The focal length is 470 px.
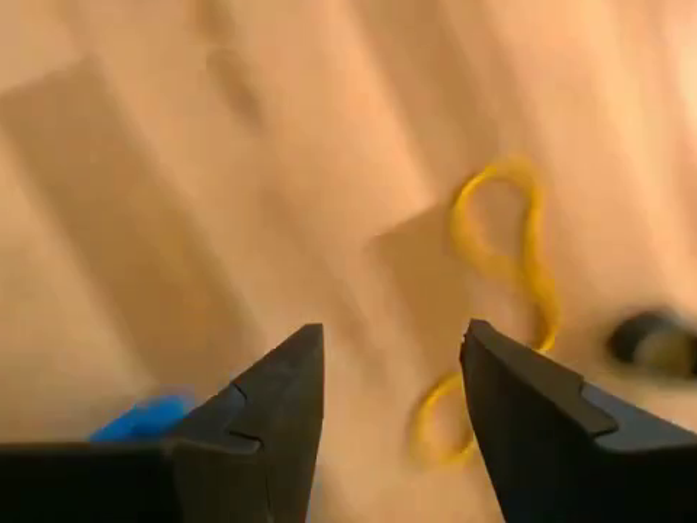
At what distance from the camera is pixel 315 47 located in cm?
17.6

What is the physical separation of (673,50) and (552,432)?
0.210 metres

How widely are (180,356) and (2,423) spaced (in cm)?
6.7

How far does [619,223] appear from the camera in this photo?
0.205m

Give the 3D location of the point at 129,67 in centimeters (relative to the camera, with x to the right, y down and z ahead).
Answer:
(-7.7, -6.8, 16.6)

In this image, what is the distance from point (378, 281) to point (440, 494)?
0.324 feet

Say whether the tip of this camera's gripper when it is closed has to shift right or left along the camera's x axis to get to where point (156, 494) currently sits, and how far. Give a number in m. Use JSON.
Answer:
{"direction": "left", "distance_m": 0.026}

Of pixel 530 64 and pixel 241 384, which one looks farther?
pixel 530 64

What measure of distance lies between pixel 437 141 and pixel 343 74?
45 millimetres

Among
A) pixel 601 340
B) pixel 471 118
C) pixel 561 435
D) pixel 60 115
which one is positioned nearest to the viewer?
pixel 561 435

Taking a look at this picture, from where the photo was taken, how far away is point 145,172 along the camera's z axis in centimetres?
17.0

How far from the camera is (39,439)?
0.173m

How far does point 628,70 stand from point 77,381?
0.254m

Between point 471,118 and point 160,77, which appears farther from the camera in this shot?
point 471,118

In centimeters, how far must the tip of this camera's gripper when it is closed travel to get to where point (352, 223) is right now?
8.4

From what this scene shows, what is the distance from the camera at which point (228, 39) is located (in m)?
0.170

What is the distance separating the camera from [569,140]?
19.7 cm

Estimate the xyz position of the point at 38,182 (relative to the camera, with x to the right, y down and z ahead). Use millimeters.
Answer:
(-108, -28, 164)

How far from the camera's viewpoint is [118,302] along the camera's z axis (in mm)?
173

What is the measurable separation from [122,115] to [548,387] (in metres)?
0.162

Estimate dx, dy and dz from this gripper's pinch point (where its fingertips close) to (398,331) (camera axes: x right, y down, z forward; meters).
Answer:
(0.009, 0.010, 0.084)

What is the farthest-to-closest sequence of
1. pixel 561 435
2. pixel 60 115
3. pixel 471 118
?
pixel 471 118
pixel 60 115
pixel 561 435

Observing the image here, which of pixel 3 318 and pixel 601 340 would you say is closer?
pixel 3 318

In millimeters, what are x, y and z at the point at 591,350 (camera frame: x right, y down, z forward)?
(109, 40, 209)

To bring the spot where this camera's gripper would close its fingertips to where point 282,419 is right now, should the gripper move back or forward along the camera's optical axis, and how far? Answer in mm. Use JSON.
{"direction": "back", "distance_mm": 45}

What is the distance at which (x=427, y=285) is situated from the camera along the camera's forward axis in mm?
193

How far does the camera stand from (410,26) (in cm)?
18.1
